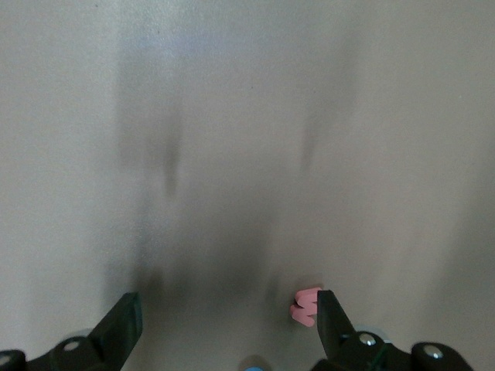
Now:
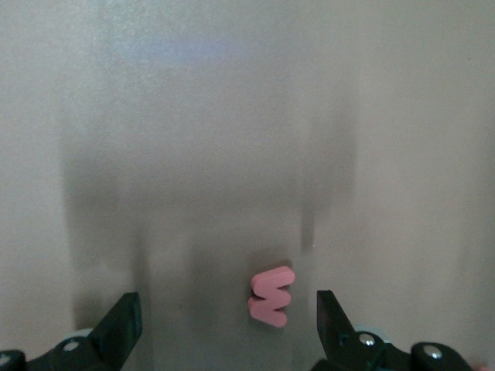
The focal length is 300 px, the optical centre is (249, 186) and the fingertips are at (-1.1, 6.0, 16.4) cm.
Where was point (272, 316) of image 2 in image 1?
[305, 319]
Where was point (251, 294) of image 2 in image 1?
[294, 303]
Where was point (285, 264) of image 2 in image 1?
[319, 285]
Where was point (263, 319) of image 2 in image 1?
[299, 321]
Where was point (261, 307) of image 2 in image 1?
[300, 313]
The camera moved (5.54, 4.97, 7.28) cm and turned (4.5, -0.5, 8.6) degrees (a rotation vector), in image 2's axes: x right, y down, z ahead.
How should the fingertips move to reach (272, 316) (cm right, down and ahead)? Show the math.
In image 1: (305, 319)
Lens distortion: small
With the camera's turn undone = (305, 319) rotated by (-4.5, 0.5, -8.6) degrees = (332, 338)
Disparity in x = 332 − 272 = 60 px
Pixels from centre = 332 − 249 = 83 px
Depth = (focal length × move right − pixels from centre × move ahead) / disparity = (300 × 5.54 − 83 × 7.28) / 60 = (1662 − 604.24) / 60 = 1057.76 / 60 = 17.6 cm
Right of the camera = (x − centre x) × depth / focal length = (272 − 249) × 17.6 / 300 = 1.3 cm
Down from the camera = (y − centre y) × depth / focal length = (316 − 186) × 17.6 / 300 = 7.6 cm
From the fingertips = (right, down, depth) − fingertips = (1.3, 7.6, 17.6) − (-1.1, 6.0, 16.4) = (2.4, 1.6, 1.2) cm
Would the fingertips close on that exact spot? no
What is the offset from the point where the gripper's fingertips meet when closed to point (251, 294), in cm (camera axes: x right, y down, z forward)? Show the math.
In image 1: (294, 303)
Lens distortion: small
With the camera's turn undone = (294, 303) rotated by (-4.5, 0.5, -8.6) degrees = (318, 323)
Disparity in x = 318 − 251 = 67 px
Pixels from centre = 318 − 249 = 69 px
Depth = (focal length × move right − pixels from centre × move ahead) / disparity = (300 × 5.54 − 69 × 7.28) / 67 = (1662 − 502.32) / 67 = 1159.68 / 67 = 17.3 cm
Right of the camera = (x − centre x) × depth / focal length = (251 − 249) × 17.3 / 300 = 0.1 cm
Down from the camera = (y − centre y) × depth / focal length = (294 − 186) × 17.3 / 300 = 6.2 cm
From the fingertips = (right, down, depth) − fingertips = (0.1, 6.2, 17.3) − (-1.1, 6.0, 16.4) = (1.2, 0.2, 0.9) cm
Would the fingertips close on that exact spot? maybe
